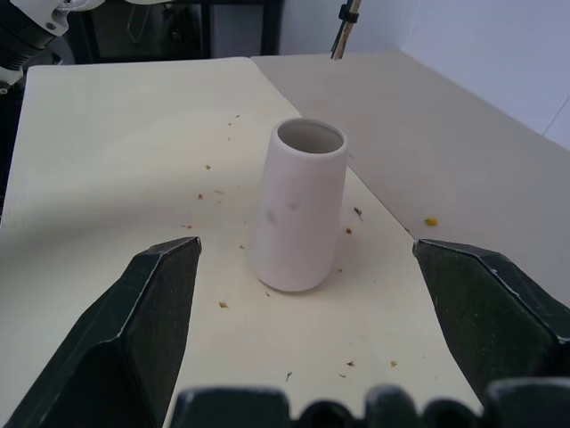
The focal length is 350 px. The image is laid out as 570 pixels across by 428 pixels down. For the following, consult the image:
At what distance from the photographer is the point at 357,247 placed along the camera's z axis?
1.211 ft

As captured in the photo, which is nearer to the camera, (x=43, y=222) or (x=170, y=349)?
(x=170, y=349)

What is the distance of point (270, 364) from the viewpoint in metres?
0.27

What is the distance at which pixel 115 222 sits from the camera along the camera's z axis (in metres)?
0.35

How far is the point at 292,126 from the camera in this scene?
26.9 cm

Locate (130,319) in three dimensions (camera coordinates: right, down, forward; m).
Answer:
(-0.026, 0.019, 0.061)

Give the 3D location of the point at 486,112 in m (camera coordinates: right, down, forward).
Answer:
(0.411, -0.199, 0.695)

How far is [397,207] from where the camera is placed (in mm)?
431

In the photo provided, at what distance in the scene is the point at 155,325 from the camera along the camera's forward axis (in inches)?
2.69

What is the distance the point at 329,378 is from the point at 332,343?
2.9cm

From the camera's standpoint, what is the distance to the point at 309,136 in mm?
273

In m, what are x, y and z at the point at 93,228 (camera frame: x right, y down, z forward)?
(-0.185, 0.016, 0.345)

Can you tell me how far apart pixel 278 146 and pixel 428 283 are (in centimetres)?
16.4

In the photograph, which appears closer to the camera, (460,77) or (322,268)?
(322,268)

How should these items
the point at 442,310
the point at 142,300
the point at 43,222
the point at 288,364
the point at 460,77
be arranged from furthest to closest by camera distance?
the point at 460,77
the point at 43,222
the point at 288,364
the point at 442,310
the point at 142,300

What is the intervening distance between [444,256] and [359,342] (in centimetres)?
22.6

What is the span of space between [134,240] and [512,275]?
0.33 meters

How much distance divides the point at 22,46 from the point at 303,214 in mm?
238

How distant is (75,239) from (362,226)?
29.6 centimetres

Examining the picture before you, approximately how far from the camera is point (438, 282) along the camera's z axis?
0.09m

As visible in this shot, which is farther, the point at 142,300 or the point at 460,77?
the point at 460,77

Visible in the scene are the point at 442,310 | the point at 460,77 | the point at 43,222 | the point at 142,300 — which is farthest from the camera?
the point at 460,77

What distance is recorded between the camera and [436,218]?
16.73 inches
